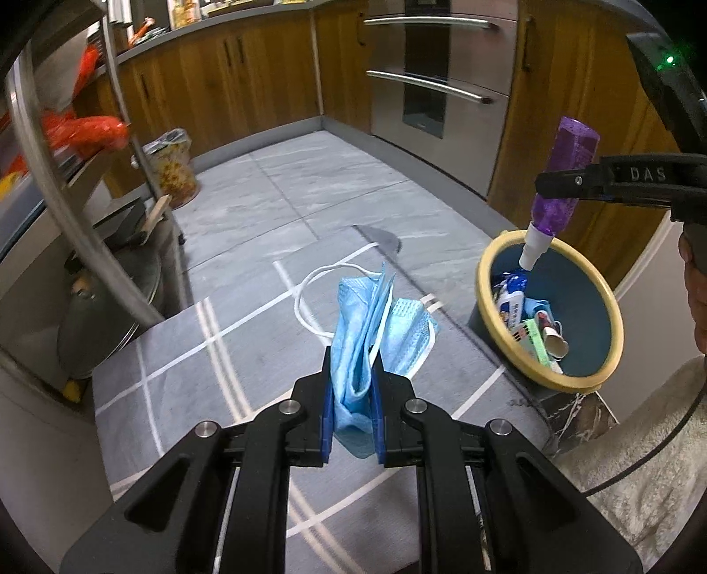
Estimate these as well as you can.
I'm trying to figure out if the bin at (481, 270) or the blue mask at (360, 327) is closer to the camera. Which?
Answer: blue mask
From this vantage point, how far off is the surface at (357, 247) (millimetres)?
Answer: 393
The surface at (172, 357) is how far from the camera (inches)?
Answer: 11.6
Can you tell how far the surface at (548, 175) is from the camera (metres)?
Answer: 0.134
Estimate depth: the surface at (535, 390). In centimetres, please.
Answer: 25.9
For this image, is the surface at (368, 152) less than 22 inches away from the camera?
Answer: No
